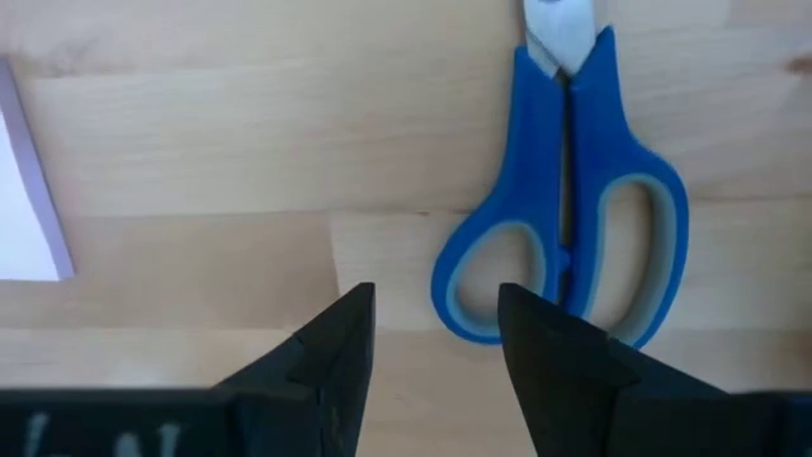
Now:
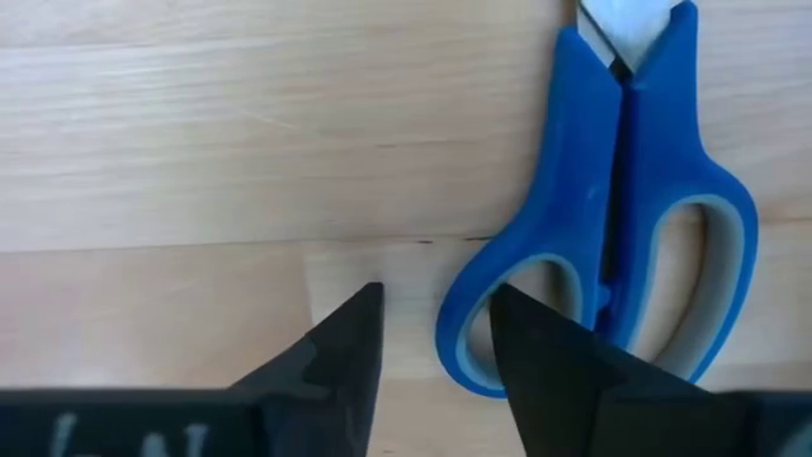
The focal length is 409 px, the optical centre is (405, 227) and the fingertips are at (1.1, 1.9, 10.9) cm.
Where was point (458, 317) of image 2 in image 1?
[447, 277]
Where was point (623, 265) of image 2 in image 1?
[578, 233]
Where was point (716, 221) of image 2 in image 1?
[654, 197]
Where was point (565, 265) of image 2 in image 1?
[531, 235]
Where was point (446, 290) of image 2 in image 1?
[438, 254]
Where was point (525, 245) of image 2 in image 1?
[498, 218]
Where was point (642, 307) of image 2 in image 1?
[596, 274]
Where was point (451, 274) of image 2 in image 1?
[441, 241]
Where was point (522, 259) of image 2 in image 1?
[496, 229]
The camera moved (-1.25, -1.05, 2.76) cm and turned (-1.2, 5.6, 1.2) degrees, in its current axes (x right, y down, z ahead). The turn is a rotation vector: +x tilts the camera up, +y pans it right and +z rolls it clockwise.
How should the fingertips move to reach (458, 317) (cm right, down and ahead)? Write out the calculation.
Same point in image 1: (447, 277)
Lens distortion: small
Without the rotation = (447, 277) rotated by (1.2, -5.6, -1.2) degrees = (408, 268)
Disparity in x = 408 − 458 = -50 px
Pixels from centre = 408 − 405 = 3 px
Depth = (focal length × move right − pixels from centre × move ahead) / disparity = (409 × (-1.25) − 3 × 2.76) / (-50) = (-511.25 − 8.28) / (-50) = -519.53 / (-50) = 10.4 cm
Right of the camera = (x − centre x) × depth / focal length = (458 − 405) × 10.4 / 409 = 1.3 cm
Down from the camera = (y − centre y) × depth / focal length = (317 − 227) × 10.4 / 409 = 2.3 cm
Offset = (right, down, depth) − fingertips = (1.3, 2.3, 10.4) − (1.1, 1.9, 10.9) = (0.2, 0.4, -0.5) cm
Between the fingers? yes
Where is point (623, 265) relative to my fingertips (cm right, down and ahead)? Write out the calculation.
Same point in image 1: (578, 233)
Lens distortion: small
Without the rotation = (578, 233) rotated by (1.2, -5.6, -1.2) degrees = (533, 221)
Disparity in x = 533 − 623 = -90 px
Pixels from centre = 533 − 405 = 128 px
Depth = (focal length × move right − pixels from centre × move ahead) / disparity = (409 × (-1.25) − 128 × 2.76) / (-90) = (-511.25 − 353.28) / (-90) = -864.53 / (-90) = 9.6 cm
Right of the camera = (x − centre x) × depth / focal length = (623 − 405) × 9.6 / 409 = 5.1 cm
Down from the camera = (y − centre y) × depth / focal length = (265 − 227) × 9.6 / 409 = 0.9 cm
Offset = (right, down, depth) − fingertips = (5.1, 0.9, 9.6) − (1.1, 1.9, 10.9) = (4.0, -1.0, -1.3) cm
Between the fingers? maybe
